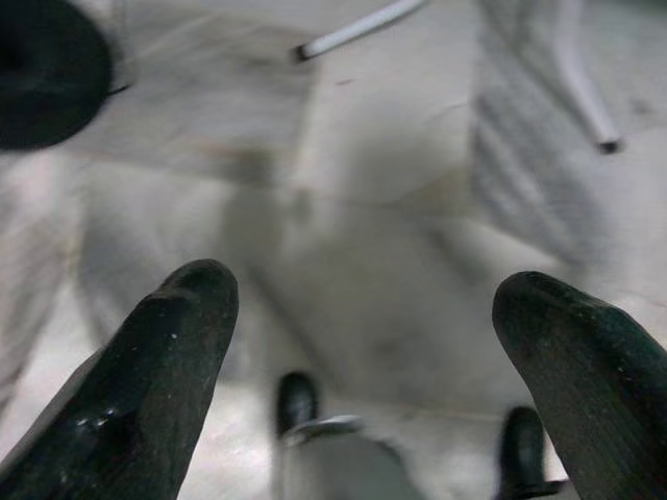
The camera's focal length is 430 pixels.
Along the camera's viewing axis, the spot at (361, 20) is 0.72 m out.
Along the camera's viewing axis, the spot at (559, 428) is 0.08 m out.
Along the camera's viewing axis, the spot at (146, 271) is 0.65 m out.
Along the camera's viewing axis, the spot at (505, 122) is 0.78 m out.
Along the camera's viewing axis, the spot at (622, 75) is 0.83 m out.
